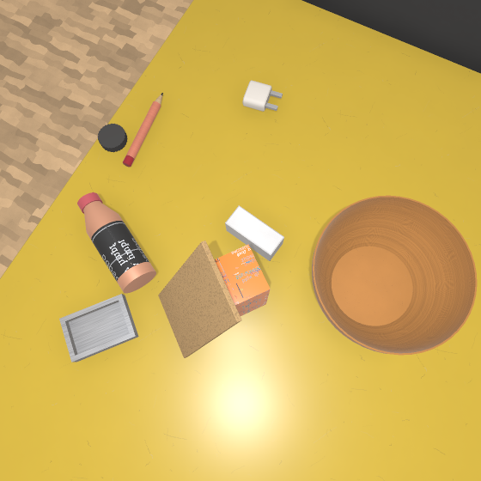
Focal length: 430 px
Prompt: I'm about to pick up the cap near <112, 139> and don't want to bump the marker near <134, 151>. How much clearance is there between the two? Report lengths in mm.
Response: around 11 millimetres

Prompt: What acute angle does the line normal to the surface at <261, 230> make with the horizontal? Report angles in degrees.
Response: around 90°

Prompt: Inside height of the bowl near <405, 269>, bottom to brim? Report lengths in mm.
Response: around 91 millimetres

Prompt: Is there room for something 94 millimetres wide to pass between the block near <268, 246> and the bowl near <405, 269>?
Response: no

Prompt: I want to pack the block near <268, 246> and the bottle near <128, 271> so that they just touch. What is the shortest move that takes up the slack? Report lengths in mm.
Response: around 109 millimetres

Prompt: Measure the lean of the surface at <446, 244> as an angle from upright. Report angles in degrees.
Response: around 13°

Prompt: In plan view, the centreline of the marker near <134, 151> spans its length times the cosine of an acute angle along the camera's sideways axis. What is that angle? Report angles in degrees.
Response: around 69°

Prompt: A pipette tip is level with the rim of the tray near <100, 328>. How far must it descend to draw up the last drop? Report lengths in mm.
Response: around 10 millimetres

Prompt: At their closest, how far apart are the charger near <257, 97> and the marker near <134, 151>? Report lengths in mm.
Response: around 122 millimetres

